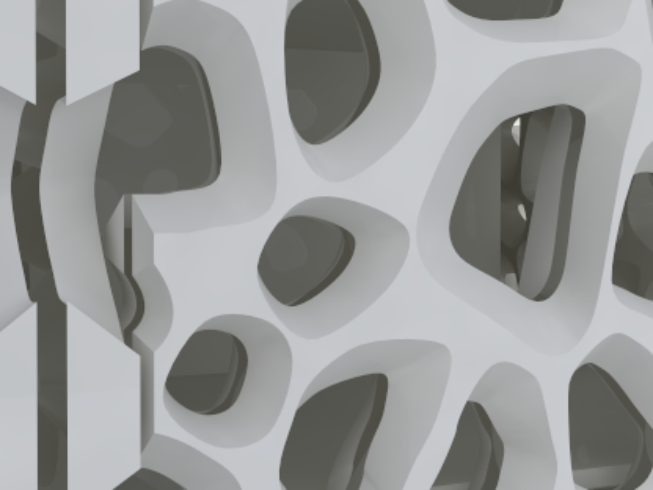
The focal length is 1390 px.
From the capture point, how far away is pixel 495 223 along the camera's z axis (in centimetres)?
217

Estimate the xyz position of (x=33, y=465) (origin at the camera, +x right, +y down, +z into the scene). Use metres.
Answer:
(-0.19, 0.15, 0.94)

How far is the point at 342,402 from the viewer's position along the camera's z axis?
1713mm

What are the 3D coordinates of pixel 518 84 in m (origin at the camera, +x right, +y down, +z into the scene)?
(0.15, -0.13, 1.10)

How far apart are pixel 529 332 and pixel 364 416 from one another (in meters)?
0.15

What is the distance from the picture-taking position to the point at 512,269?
2491 millimetres

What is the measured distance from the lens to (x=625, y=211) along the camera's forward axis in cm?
212

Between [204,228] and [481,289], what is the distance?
0.81 ft

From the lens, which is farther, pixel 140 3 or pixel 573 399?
pixel 573 399

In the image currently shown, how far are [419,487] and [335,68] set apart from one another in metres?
1.08

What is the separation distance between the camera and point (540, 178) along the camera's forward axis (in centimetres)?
123

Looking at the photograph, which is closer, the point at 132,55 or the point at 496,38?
the point at 132,55

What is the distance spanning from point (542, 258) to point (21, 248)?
439 mm

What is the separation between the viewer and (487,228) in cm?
216

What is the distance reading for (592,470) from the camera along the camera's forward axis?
1.31 m

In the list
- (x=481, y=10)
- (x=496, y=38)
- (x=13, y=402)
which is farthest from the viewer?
(x=481, y=10)

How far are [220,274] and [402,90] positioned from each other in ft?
0.69

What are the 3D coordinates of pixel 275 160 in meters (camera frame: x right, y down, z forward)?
(-0.04, -0.06, 1.00)

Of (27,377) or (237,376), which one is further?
(237,376)

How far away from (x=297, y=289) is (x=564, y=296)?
2.99 feet

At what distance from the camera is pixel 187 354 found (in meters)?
1.96

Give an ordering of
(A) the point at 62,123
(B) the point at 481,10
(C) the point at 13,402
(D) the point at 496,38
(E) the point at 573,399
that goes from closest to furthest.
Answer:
(C) the point at 13,402 → (A) the point at 62,123 → (D) the point at 496,38 → (B) the point at 481,10 → (E) the point at 573,399

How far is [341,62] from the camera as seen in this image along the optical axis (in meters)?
2.04
